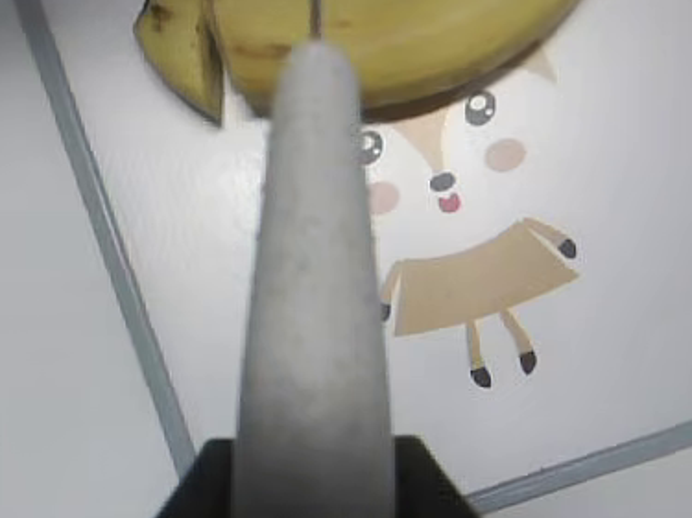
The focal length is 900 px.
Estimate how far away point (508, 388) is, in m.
0.297
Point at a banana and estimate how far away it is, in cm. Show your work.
Pixel: (170, 30)
Edges: (153, 65), (216, 51)
Size in the image = √((216 - 153)² + (65 - 51)²) = 65 px
Actual size ≈ 2.1 cm
Depth = focal length × actual size / size in the image = 900 × 2.1 / 65 = 29.1 cm
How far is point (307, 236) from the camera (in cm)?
11.1
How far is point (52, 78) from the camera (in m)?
0.307
